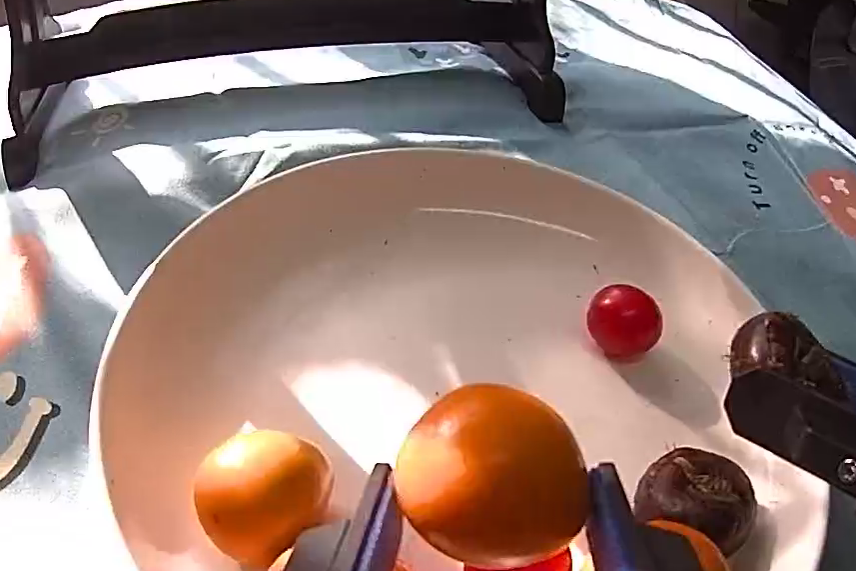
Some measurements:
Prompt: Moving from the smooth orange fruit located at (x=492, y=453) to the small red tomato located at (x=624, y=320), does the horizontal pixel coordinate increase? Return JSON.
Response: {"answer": "yes"}

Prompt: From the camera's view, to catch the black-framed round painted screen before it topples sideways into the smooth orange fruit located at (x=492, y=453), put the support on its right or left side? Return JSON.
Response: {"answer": "right"}

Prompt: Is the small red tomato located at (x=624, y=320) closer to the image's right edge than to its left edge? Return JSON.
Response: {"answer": "yes"}

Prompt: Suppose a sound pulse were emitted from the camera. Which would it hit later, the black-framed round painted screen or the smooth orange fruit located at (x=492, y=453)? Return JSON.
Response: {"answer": "the black-framed round painted screen"}

